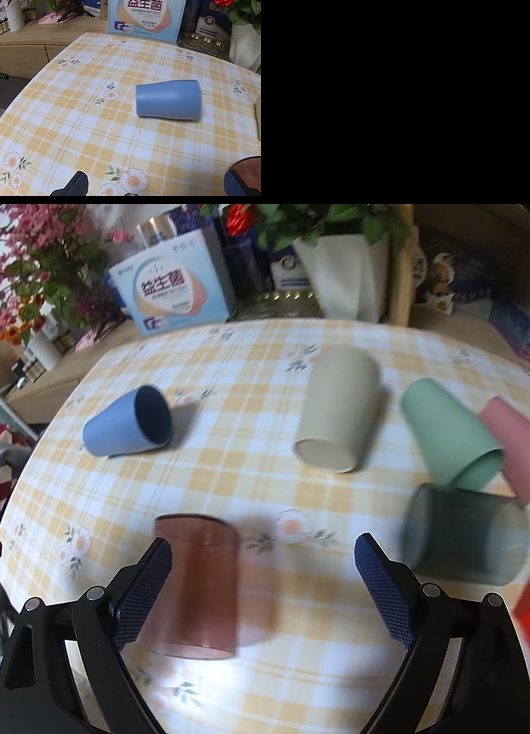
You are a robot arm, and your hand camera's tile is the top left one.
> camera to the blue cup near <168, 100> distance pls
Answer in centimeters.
Estimated at 26.6 cm.
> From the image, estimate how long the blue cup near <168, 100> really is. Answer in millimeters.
106 mm.
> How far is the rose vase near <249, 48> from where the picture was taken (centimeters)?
About 45.5 cm from the camera.
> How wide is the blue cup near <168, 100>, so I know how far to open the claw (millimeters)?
About 64 mm, judging by the image.
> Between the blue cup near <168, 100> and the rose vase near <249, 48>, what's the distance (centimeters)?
About 40.6 cm apart.
